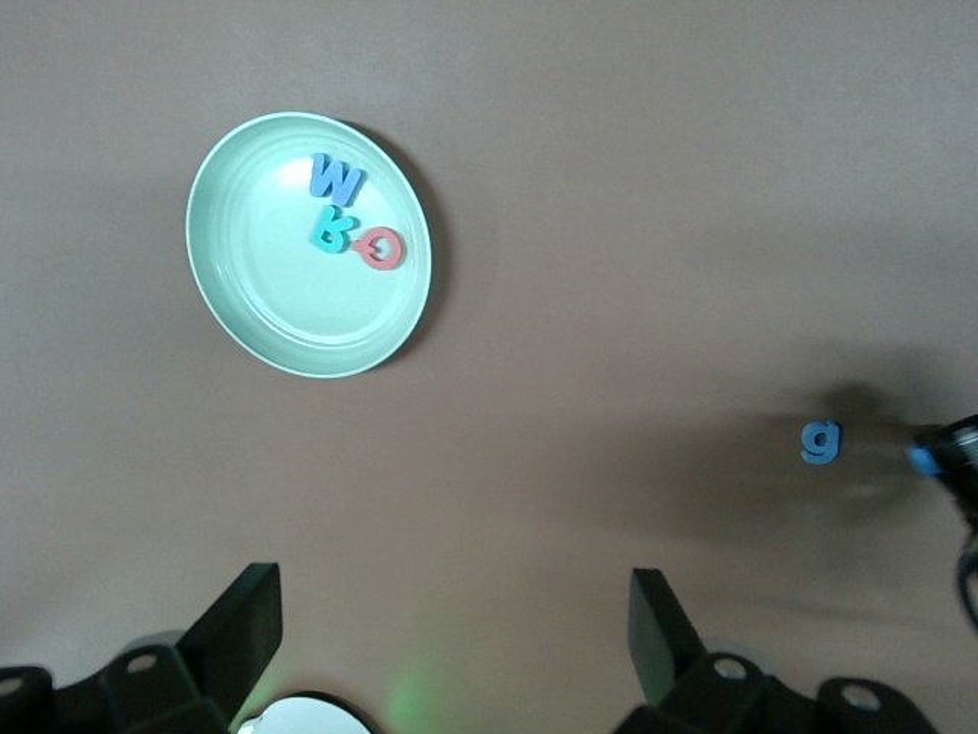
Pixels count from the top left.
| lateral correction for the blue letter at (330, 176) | Left |
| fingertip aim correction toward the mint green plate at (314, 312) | 13.7 cm to the left; 8.4 cm up |
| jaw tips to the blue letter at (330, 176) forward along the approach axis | 29.2 cm |
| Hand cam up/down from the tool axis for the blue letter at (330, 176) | Up |
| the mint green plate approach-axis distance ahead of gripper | 32.8 cm |
